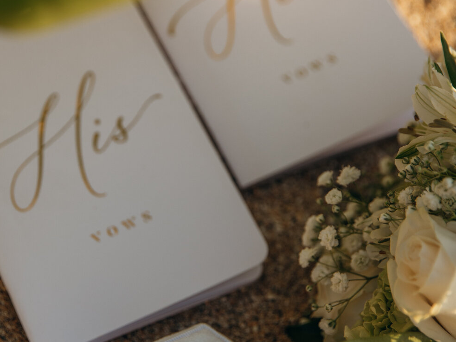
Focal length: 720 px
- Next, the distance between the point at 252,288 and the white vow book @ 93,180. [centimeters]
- roughly 7.9 cm
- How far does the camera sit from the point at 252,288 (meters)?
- The point at 252,288 sits about 0.298 m away.
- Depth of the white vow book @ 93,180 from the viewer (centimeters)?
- It's about 28.7 cm away.
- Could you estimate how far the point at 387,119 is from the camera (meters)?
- Approximately 0.315 m.
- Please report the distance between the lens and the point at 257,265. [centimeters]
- Looks like 28.9 cm.
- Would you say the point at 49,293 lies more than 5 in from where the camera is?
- yes
